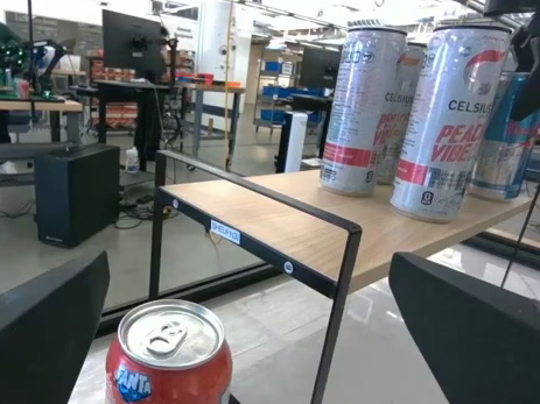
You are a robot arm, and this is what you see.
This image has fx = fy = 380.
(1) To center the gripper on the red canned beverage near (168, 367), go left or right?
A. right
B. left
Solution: B
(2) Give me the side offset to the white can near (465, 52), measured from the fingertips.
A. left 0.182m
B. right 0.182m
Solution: B
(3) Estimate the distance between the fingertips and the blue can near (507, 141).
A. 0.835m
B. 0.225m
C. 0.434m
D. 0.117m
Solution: C
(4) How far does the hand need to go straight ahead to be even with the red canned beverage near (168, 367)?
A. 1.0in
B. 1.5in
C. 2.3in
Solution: B
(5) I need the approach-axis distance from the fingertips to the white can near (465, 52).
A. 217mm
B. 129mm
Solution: A
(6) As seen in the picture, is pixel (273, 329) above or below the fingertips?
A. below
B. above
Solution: A
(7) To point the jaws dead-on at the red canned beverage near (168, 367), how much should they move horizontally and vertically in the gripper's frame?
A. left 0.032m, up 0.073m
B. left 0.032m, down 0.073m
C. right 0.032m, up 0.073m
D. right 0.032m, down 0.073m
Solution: B
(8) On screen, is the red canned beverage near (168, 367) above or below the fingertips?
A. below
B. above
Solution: A
